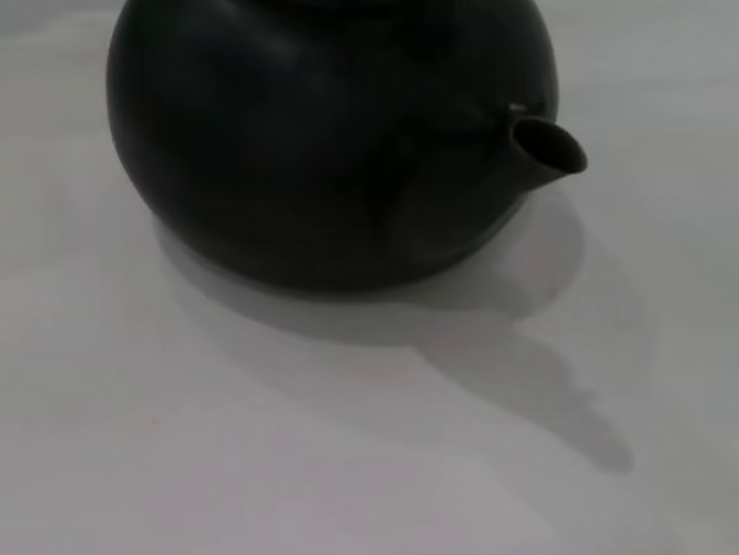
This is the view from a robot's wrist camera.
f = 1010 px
Quick check: how far is the point at 397,302 from the point at 488,24 in m?
0.082 meters
Need depth of the point at 651,344 from the camera. Give it in m.
0.291 meters
Report the depth value at the point at 488,24. Give it in m.
0.262 meters
So how far away from us is the point at 397,302 in this picture in m?
0.294 meters
Say whether the point at 36,176 sits closer to the lens than the point at 659,473 does.
no
What depth does the camera see the point at 649,280 at in m?
0.314 meters
I'd like to know the distance between the point at 649,280 and the point at 36,176. Give it in m.
0.196 meters
